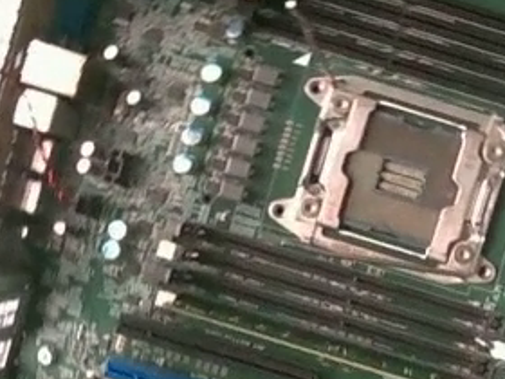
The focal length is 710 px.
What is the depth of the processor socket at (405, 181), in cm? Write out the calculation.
Physical size ≈ 8.4 cm
Edges: (308, 155), (492, 206)
Apparent size = √((492 − 308)² + (206 − 155)²) = 191 px
Distance = focal length × physical size / apparent size = 710 × 8.4 / 191 = 31.2 cm
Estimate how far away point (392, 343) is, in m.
0.314
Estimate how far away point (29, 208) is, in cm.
30.4
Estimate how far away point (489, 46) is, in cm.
30.9
